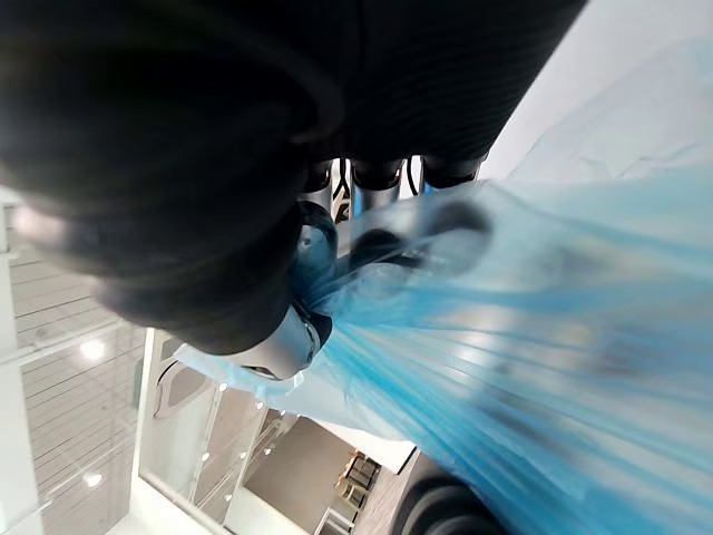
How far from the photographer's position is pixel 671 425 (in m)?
0.133

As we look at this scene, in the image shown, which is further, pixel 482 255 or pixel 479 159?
pixel 482 255

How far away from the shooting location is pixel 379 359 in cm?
13.4

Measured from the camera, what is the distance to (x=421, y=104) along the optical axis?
6.1 centimetres

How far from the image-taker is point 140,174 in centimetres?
4.3

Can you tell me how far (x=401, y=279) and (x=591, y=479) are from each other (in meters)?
0.106

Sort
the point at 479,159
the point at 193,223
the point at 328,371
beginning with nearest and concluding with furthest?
1. the point at 193,223
2. the point at 479,159
3. the point at 328,371

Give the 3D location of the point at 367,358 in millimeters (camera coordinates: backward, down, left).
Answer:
(-135, 31, -8)

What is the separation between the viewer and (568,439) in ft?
0.422

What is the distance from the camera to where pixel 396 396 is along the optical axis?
0.136 m

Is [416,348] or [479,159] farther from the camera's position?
[416,348]

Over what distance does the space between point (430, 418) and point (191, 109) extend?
0.129 metres

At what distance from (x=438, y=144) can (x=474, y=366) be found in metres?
0.090

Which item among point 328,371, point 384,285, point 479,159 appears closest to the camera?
point 479,159

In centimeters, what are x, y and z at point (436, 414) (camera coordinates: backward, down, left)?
(-13.1, 5.2, -3.5)

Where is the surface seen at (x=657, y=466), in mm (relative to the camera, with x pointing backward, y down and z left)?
(-133, 75, -126)

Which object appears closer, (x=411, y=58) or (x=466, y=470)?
(x=411, y=58)

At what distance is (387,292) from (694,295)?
5.49 inches

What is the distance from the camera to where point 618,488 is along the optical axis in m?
0.128

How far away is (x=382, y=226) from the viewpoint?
4.54 inches

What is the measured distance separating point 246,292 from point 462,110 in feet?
0.178

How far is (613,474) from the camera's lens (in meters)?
0.129

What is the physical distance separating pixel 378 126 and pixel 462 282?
0.081 m
